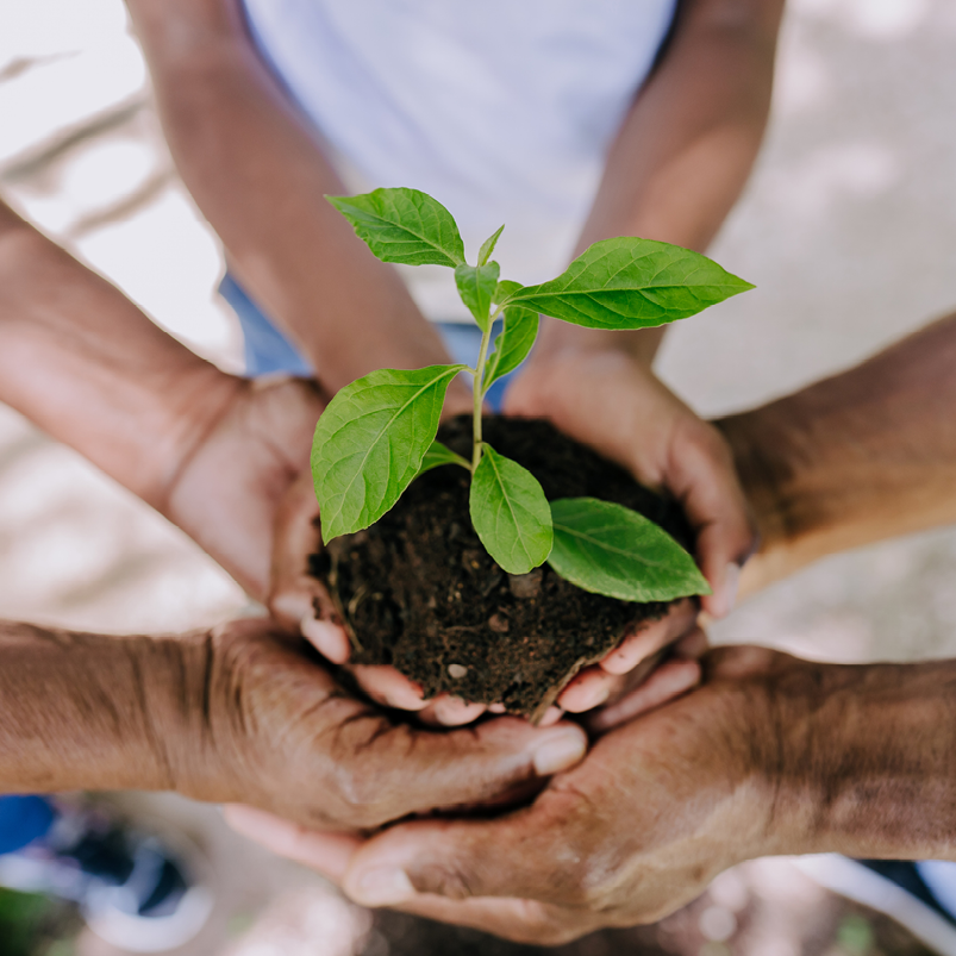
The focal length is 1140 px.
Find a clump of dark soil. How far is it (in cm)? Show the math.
Pixel: (467, 594)
Edges: (352, 630), (678, 508)
Span in the image = √((678 - 352)² + (630 - 508)²) = 348 px
Physical span ≈ 11.5 cm
Depth = focal length × physical span / span in the image = 1140 × 11.5 / 348 = 37.7 cm
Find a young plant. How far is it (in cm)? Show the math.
Pixel: (505, 489)
Edges: (423, 193), (587, 589)
Span in the image = √((587 - 423)² + (589 - 193)²) = 429 px
Physical span ≈ 11.4 cm
Depth = focal length × physical span / span in the image = 1140 × 11.4 / 429 = 30.3 cm
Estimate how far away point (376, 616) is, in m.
0.384
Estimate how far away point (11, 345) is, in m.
0.471
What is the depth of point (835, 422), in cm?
49.4
